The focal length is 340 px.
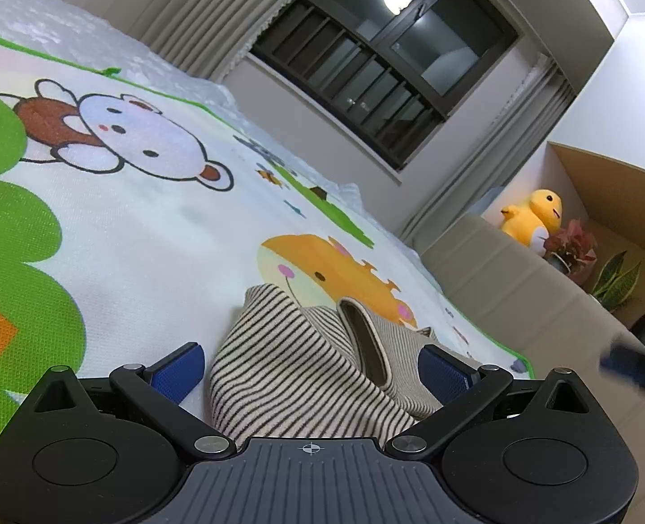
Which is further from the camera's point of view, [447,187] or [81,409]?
[447,187]

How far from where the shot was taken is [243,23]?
158.7 centimetres

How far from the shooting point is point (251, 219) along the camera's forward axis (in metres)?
0.326

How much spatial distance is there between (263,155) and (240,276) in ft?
1.589

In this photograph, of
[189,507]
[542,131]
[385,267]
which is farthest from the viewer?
[542,131]

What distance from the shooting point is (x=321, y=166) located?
6.965 ft

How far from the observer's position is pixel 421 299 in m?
0.630

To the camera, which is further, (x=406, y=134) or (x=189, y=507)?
(x=406, y=134)

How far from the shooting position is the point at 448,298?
1137 millimetres

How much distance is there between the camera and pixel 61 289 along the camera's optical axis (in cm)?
10.8

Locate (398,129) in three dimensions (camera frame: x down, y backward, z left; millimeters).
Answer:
(-918, -2176, -532)

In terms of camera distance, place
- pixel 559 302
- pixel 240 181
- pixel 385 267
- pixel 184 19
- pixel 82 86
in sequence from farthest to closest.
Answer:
1. pixel 184 19
2. pixel 559 302
3. pixel 385 267
4. pixel 240 181
5. pixel 82 86

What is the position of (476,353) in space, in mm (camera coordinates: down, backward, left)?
(199, -661, -337)

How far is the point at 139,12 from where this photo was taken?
52.22 inches

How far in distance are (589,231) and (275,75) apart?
2.052 metres

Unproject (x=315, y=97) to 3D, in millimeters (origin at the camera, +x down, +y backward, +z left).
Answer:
(-1066, -2005, 39)

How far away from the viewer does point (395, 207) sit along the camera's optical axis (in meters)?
2.233

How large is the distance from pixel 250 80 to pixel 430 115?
1245mm

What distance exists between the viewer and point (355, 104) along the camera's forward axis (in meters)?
2.102

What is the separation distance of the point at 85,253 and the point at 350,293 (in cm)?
26.6

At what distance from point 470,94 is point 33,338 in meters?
2.525

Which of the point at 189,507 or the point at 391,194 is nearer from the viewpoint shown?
the point at 189,507

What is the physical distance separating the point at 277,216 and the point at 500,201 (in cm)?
131.9
